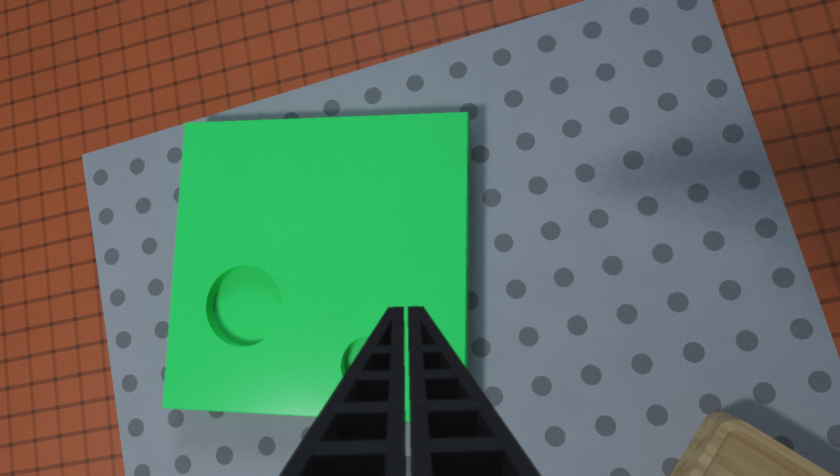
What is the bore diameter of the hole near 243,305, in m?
0.039 m

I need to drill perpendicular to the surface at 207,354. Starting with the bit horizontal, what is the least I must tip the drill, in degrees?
90°

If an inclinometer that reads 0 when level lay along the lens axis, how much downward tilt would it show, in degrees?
78°

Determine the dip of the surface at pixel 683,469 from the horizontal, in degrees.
90°

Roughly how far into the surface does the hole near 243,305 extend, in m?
0.006 m

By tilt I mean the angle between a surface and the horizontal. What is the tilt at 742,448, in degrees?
0°

